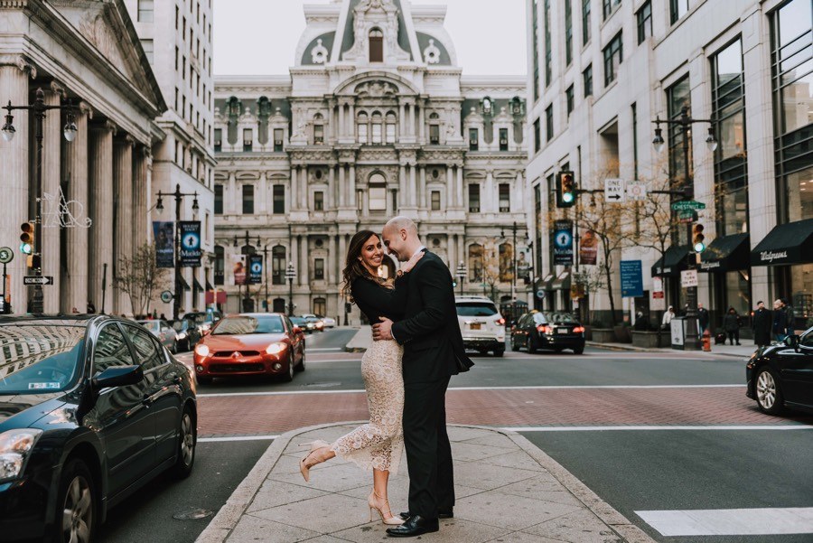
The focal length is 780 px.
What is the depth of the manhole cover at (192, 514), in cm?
635.2
